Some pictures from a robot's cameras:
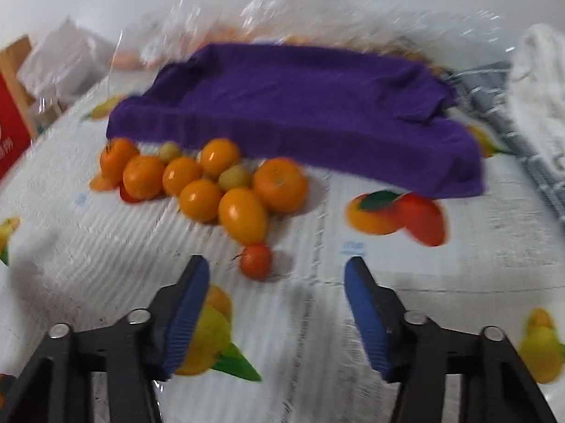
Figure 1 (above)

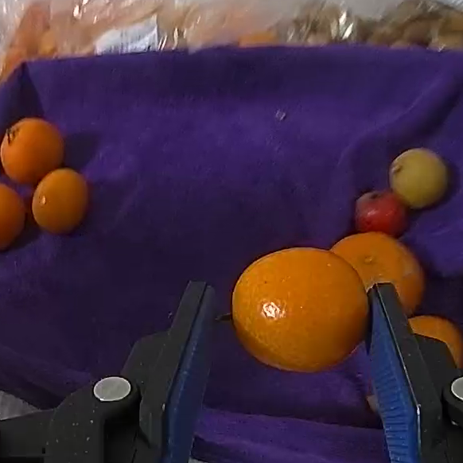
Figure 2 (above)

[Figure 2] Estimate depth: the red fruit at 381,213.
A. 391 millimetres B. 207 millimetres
B.
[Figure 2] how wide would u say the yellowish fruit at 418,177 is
27 millimetres
